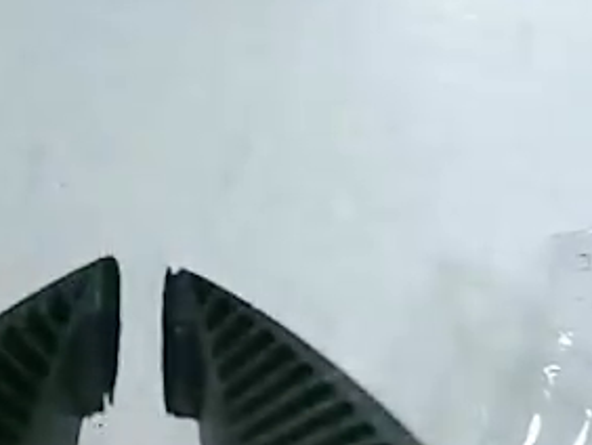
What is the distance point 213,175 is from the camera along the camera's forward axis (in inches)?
11.24

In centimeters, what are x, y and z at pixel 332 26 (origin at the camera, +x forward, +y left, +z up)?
(35.4, -1.4, 7.4)

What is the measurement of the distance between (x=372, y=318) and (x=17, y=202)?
10.3cm

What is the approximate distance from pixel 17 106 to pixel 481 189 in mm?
150

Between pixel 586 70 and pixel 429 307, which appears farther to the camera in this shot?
pixel 586 70

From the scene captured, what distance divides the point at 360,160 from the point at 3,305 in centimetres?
12.6

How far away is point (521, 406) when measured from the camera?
0.26m

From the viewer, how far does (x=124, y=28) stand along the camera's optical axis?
32.2cm

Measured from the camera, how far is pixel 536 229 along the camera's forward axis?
0.31m

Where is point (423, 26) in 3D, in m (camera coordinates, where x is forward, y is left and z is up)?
(0.369, -0.049, 0.076)

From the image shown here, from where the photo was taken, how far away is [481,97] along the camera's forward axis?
0.35 metres

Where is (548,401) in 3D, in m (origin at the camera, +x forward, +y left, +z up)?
(0.264, -0.066, -0.046)

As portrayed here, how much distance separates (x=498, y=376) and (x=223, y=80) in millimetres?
128

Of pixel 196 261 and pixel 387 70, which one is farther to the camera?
pixel 387 70

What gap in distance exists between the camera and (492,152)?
328mm

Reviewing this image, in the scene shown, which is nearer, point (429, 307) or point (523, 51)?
point (429, 307)

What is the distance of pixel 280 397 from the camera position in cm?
10.8

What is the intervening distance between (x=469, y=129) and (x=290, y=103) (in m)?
0.06

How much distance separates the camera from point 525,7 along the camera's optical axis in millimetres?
398

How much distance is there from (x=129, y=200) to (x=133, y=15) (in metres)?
0.09

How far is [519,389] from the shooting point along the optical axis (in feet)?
0.86
